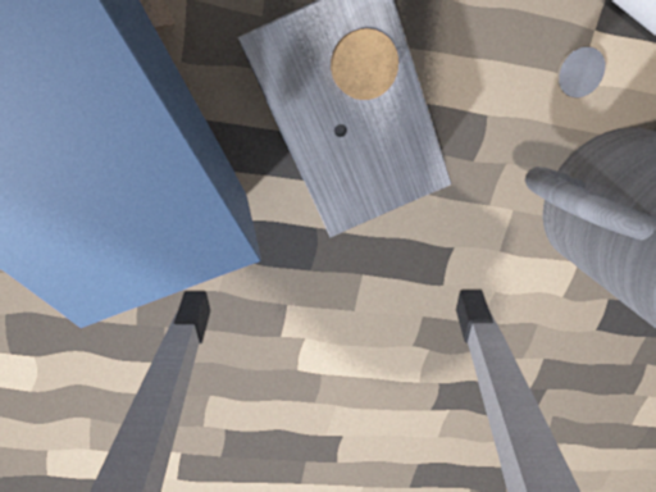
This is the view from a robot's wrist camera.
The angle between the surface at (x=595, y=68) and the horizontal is 0 degrees.
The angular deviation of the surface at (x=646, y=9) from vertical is 7 degrees.
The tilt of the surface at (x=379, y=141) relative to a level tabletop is 0 degrees.
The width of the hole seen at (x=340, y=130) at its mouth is 0.5 centimetres.
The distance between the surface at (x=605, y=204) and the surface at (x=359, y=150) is 9.1 centimetres.
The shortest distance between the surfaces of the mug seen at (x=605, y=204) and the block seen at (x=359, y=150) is 3.0 centimetres.
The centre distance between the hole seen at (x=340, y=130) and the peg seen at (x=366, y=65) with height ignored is 2.5 centimetres.
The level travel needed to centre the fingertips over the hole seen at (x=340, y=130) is 4.4 centimetres.
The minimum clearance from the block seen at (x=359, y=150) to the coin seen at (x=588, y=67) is 6.6 centimetres.
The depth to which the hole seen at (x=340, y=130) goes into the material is 0.6 centimetres.
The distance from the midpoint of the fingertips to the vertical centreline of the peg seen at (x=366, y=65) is 7.0 centimetres.
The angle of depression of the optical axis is 64 degrees.
